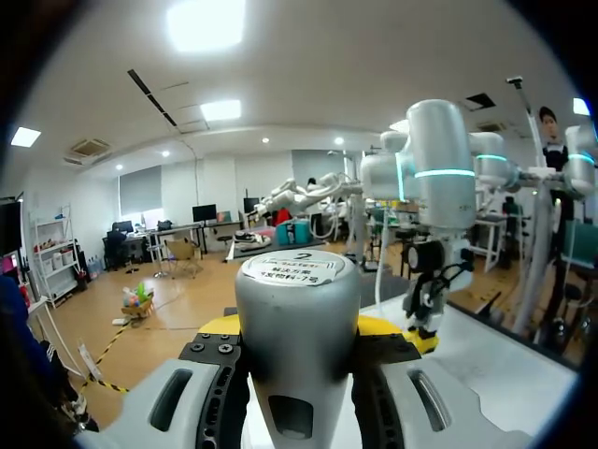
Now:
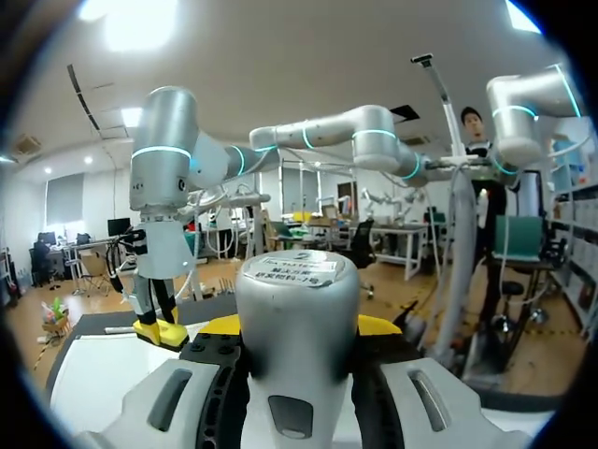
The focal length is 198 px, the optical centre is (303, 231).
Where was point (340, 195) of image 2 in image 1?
hidden
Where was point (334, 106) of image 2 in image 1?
[416, 94]
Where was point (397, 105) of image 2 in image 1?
[475, 94]
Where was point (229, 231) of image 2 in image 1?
[318, 216]
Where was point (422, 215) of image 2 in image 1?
[501, 206]
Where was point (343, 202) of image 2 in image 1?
hidden
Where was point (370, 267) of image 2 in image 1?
hidden
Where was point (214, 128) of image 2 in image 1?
[299, 117]
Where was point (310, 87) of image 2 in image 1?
[394, 77]
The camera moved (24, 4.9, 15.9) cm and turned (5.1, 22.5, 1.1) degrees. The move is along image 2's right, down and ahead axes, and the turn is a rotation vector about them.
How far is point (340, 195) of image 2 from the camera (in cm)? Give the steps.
Same point in image 1: hidden, so can't triangulate
Depth by eye: about 522.6 cm
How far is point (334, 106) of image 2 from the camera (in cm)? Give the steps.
Same point in image 1: (416, 94)
Lens distortion: too large to triangulate
Depth by eye: about 254.7 cm
